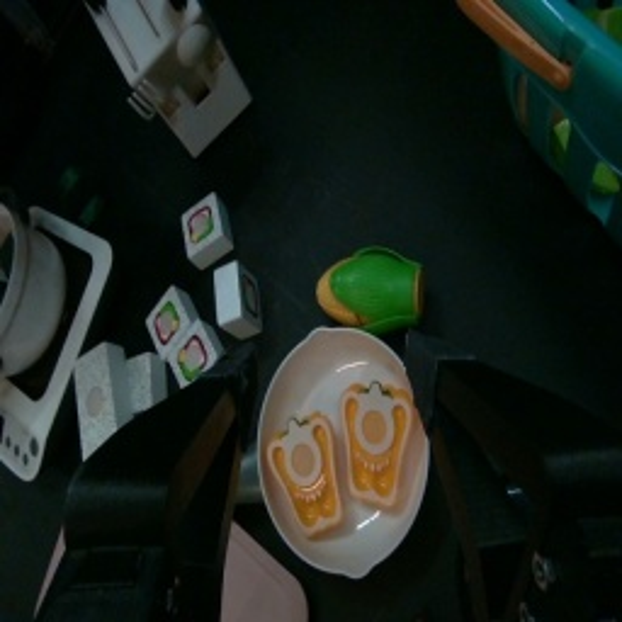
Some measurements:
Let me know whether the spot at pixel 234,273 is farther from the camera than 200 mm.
yes
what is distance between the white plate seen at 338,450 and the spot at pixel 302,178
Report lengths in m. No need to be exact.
0.18 m
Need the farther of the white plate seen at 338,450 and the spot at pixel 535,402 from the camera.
the white plate seen at 338,450
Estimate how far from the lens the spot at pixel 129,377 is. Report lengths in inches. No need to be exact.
13 in
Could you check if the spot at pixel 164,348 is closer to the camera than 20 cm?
no
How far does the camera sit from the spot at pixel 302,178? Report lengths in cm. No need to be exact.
33 cm
